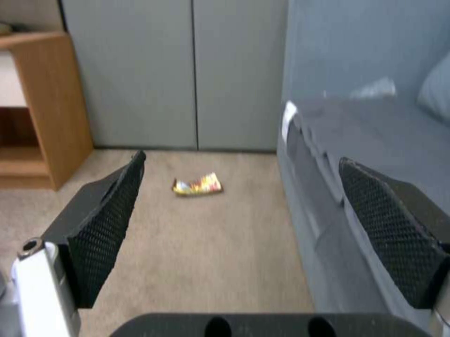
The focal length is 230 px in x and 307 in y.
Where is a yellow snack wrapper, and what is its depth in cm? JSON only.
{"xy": [208, 184], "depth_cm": 92.5}
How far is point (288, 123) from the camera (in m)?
0.68
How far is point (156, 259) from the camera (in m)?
0.68
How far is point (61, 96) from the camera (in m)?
0.95
